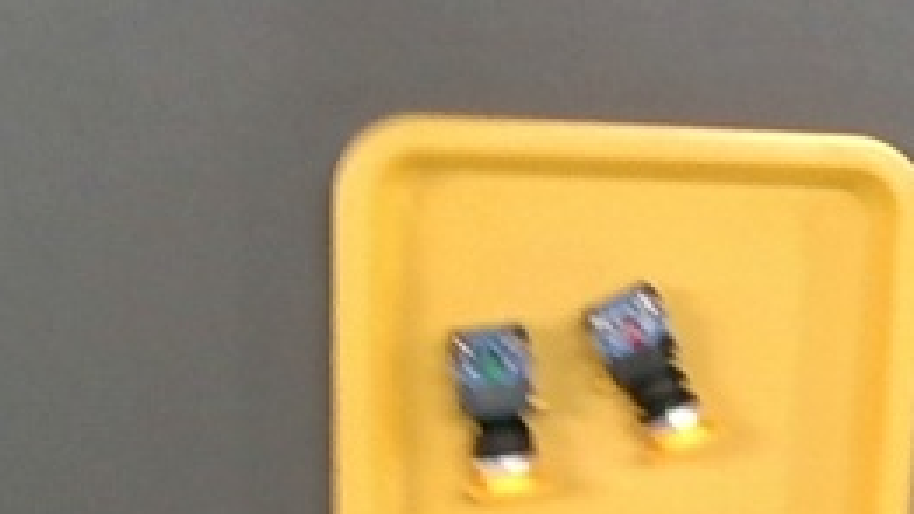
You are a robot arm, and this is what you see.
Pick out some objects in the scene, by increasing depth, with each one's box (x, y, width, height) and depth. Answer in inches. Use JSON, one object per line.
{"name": "small toy figure", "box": [448, 325, 91, 175], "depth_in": 24.1}
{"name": "small toy figure", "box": [585, 283, 126, 168], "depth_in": 24.1}

